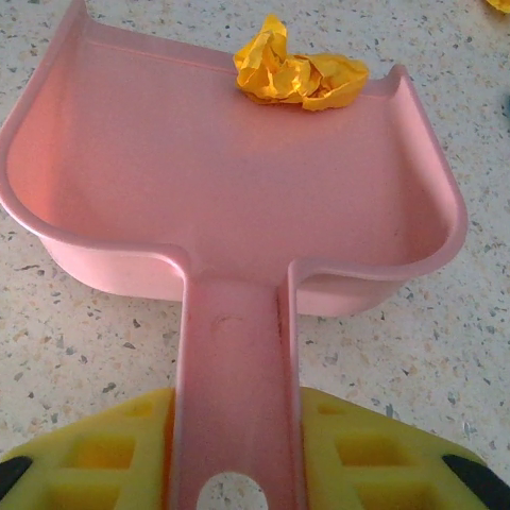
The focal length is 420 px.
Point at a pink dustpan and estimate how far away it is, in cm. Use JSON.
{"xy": [205, 170], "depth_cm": 15.5}
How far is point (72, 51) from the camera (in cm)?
16.1
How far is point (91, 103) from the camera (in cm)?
15.9
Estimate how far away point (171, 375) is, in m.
0.136
